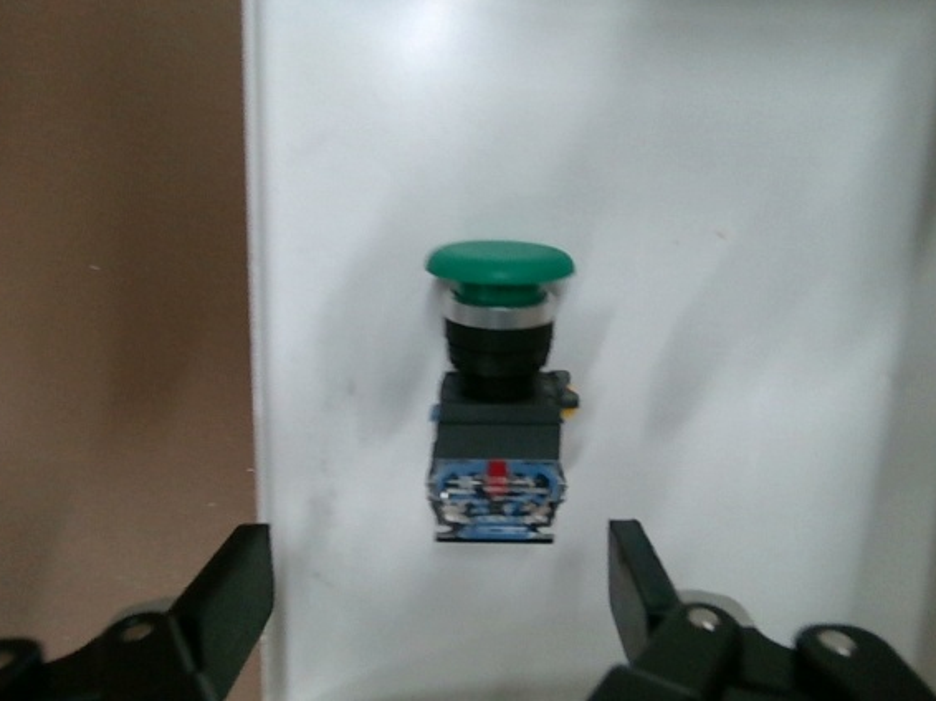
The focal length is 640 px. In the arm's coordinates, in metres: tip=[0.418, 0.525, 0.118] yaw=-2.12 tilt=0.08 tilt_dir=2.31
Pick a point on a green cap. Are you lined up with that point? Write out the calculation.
Green cap: at (487, 271)
Going straight down, the gripper lands at: (445, 501)
Error right in the image ≈ 0.013 m
Error up in the image ≈ 0.063 m
Image right, in the arm's axes = (cos(yaw), sin(yaw)) = (cos(-2.12), sin(-2.12)) = (-0.522, -0.853)
Image up, in the arm's axes = (-sin(yaw), cos(yaw)) = (0.853, -0.522)
Move = error right * image right + error up * image up = 0.013 * (-0.522, -0.853) + 0.063 * (0.853, -0.522) = (0.047, -0.044) m
Goal = tip + move = (0.418, 0.525) + (0.047, -0.044) = (0.465, 0.481) m
Length of the move = sqrt(0.047^2 + (-0.044)^2) = 0.064 m
Lined up (within 0.02 m)? 0.064 >= 0.02, so no
